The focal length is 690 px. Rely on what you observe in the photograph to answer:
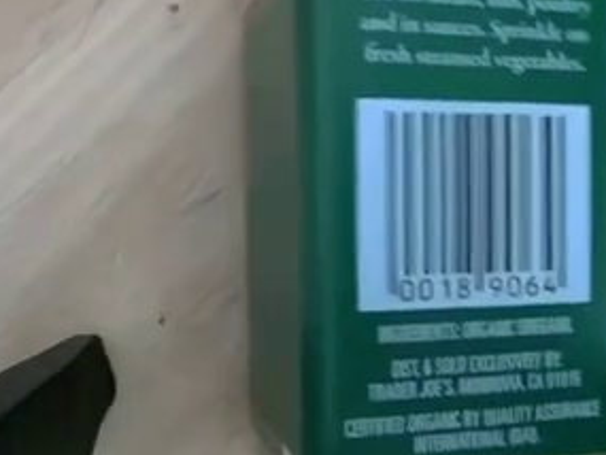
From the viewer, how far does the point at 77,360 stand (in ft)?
0.31

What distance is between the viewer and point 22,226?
0.10 metres

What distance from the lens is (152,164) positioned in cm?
10.2

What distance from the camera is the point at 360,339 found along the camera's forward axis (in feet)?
0.24

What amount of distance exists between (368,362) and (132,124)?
5.2cm

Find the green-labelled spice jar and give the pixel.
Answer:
(453,209)

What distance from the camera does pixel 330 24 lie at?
71 millimetres

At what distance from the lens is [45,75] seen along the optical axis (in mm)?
98

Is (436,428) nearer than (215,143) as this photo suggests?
Yes

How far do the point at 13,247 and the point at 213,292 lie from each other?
0.03 m

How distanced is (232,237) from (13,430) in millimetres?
42

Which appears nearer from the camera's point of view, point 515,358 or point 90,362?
point 515,358

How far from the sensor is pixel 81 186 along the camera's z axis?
100mm

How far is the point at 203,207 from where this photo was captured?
10.4 cm

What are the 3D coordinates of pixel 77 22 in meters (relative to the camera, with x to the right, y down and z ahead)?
(-0.033, -0.030, 0.099)

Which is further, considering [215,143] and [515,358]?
[215,143]

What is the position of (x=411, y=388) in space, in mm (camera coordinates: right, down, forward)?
(11, 17, 74)
